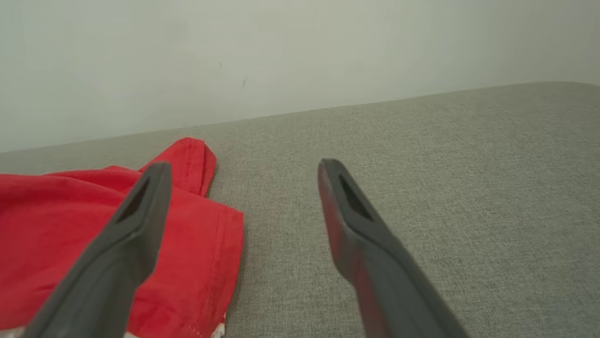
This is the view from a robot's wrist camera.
> How far is point 294,219 from me, looking through this camera? Roughly is fine.
27 cm
> Point 401,336 vs point 20,6: is the first one nearer the camera? Yes or no?
yes
> Say the depth of point 10,169. Roughly is fine.
39 cm
> How far are point 294,219 and point 10,169 from each other? Roughly is fine.
35 cm
> Tell me the distance from the viewpoint to point 83,278. Roughly is fine.
7 cm
